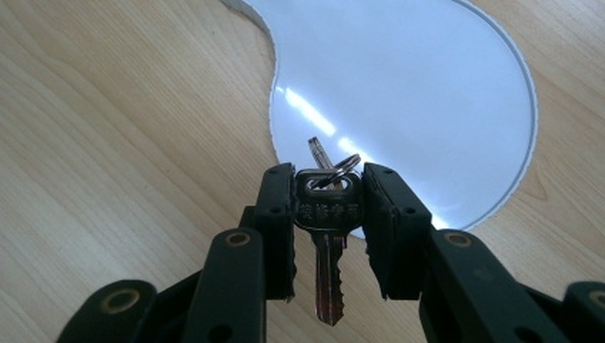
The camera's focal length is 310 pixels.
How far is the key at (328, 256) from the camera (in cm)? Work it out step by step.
Real size ≈ 4.4 cm
Edges: (328, 169), (328, 323)
Size in pixels = 323 − 169 = 154 px
Depth = focal length × real size / size in pixels = 310 × 4.4 / 154 = 8.9 cm
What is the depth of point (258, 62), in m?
0.21
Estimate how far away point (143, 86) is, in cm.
21.7
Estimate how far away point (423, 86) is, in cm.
20.0
